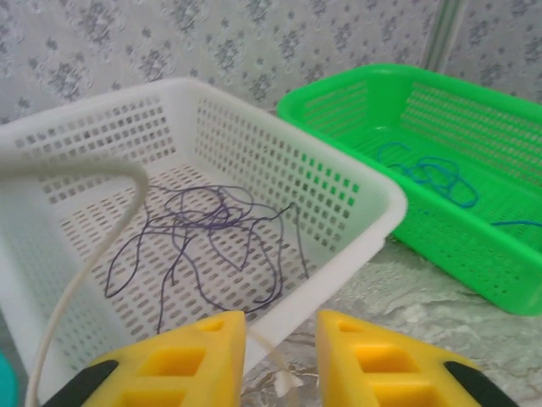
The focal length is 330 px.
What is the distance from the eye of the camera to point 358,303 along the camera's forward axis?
0.309m

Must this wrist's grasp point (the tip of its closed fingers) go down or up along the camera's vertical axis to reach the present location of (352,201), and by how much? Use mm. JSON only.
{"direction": "up", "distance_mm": 37}

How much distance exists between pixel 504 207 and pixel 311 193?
0.836ft

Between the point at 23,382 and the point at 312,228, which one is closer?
the point at 23,382

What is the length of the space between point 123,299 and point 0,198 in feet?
0.450

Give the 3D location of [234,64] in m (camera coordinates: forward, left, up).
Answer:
(0.541, 0.067, 0.227)

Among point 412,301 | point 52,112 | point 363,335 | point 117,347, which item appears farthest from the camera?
point 52,112

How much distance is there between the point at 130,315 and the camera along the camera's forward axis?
287 millimetres

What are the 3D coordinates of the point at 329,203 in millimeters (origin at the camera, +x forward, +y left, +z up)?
(317, -51, 1)

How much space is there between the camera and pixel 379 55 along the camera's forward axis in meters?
0.684

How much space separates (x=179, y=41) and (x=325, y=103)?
232 mm

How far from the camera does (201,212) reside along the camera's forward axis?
14.86 inches

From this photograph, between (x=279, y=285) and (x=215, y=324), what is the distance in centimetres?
23.9

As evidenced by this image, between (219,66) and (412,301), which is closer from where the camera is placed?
(412,301)

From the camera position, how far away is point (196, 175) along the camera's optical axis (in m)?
0.439

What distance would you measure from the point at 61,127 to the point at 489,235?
42.3 cm

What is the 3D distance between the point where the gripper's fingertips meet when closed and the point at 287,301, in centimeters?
10.0

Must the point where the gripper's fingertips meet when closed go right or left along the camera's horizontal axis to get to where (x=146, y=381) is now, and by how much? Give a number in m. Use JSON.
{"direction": "left", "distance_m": 0.024}

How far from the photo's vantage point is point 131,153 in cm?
41.9

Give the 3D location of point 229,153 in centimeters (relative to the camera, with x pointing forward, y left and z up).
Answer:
(40.7, 5.5, 6.2)

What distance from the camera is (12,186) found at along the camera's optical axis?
1.080ft

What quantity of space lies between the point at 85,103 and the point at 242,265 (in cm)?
25.6

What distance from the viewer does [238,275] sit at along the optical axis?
0.321 meters

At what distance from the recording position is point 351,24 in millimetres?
606

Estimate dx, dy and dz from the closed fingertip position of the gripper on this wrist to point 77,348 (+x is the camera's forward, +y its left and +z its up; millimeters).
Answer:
(105, 120, -52)

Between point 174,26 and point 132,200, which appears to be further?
point 174,26

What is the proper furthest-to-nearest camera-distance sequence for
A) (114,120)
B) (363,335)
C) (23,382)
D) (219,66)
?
(219,66)
(114,120)
(23,382)
(363,335)
